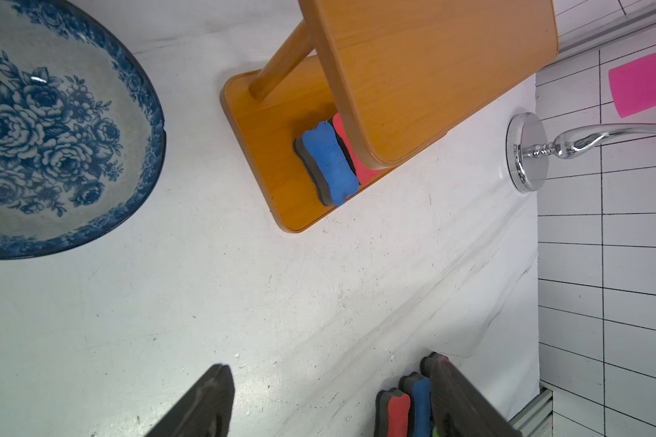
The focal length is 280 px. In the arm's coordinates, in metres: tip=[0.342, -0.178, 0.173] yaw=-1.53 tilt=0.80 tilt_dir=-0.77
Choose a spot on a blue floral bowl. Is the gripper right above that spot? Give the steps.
Blue floral bowl: pixel (41, 136)
Where the gripper would land: (208, 292)
Error right in the image ~ -0.097 m
Error up in the image ~ 0.098 m
Image right, in the arm's axes = (cos(yaw), sin(yaw)) = (cos(-1.53), sin(-1.53)) = (0.041, -0.999)
Image up, in the arm's axes = (-sin(yaw), cos(yaw)) = (0.999, 0.041)
Move = error right * image right + error up * image up = -0.097 * (0.041, -0.999) + 0.098 * (0.999, 0.041) = (0.094, 0.101) m
Target = tip + move = (0.342, -0.178) + (0.094, 0.101) = (0.436, -0.077) m
Length of the move = sqrt(0.094**2 + 0.101**2) = 0.138 m
Lined up (within 0.02 m)? 0.138 >= 0.02, so no
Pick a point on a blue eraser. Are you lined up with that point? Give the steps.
Blue eraser: pixel (316, 146)
Where the gripper would land: (208, 292)
Error right in the image ~ 0.082 m
Error up in the image ~ 0.116 m
Image right, in the arm's axes = (cos(yaw), sin(yaw)) = (cos(-1.53), sin(-1.53)) = (0.041, -0.999)
Image up, in the arm's axes = (-sin(yaw), cos(yaw)) = (0.999, 0.041)
Move = error right * image right + error up * image up = 0.082 * (0.041, -0.999) + 0.116 * (0.999, 0.041) = (0.119, -0.077) m
Target = tip + move = (0.342, -0.178) + (0.119, -0.077) = (0.461, -0.255) m
Length of the move = sqrt(0.119**2 + (-0.077)**2) = 0.142 m
Lined up (within 0.02 m)? 0.142 >= 0.02, so no
